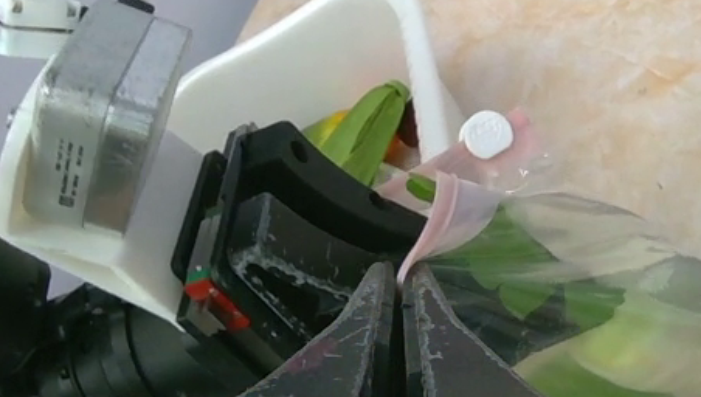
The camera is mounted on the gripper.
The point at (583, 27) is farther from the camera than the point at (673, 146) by four inches.
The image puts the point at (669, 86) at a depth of nineteen inches.
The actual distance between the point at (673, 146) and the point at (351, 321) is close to sixteen inches.
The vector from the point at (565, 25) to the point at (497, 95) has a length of three inches.
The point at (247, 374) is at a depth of seven inches.
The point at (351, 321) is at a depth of four inches.
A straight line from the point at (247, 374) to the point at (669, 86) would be sixteen inches long.
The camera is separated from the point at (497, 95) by twenty-three inches.
